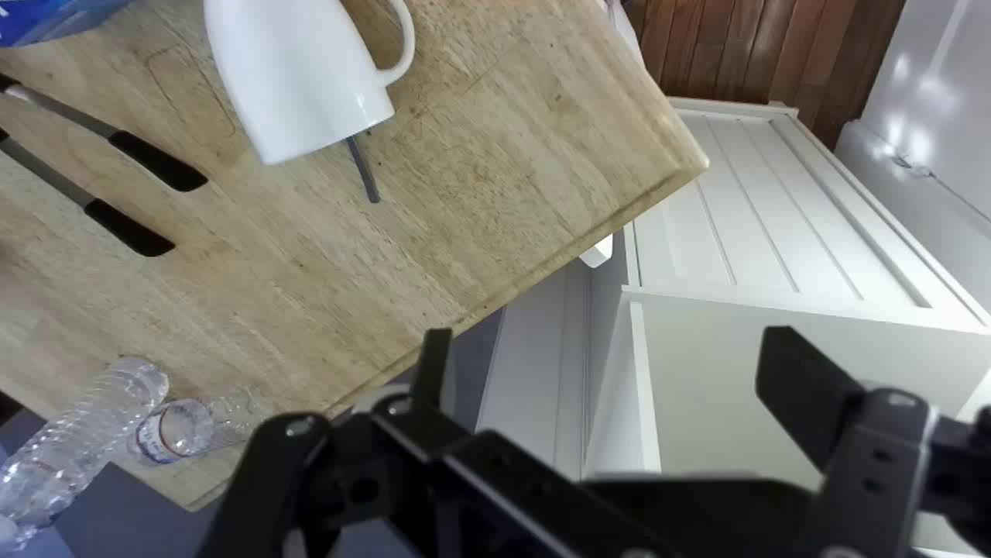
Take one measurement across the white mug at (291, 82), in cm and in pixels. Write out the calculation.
Physical size ~ 10.4 cm
Edge pixels: (224, 82), (392, 82)
Size in pixels = 392 - 224 = 168 px
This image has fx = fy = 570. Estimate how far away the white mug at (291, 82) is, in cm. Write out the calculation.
Depth = focal length * physical size / size in pixels = 570 * 10.4 / 168 = 35.3 cm
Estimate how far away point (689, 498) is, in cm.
9.2
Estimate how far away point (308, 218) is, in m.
0.490
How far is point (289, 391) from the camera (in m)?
0.615
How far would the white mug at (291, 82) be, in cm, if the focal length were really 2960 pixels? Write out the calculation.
Depth = focal length * physical size / size in pixels = 2960 * 10.4 / 168 = 183.2 cm
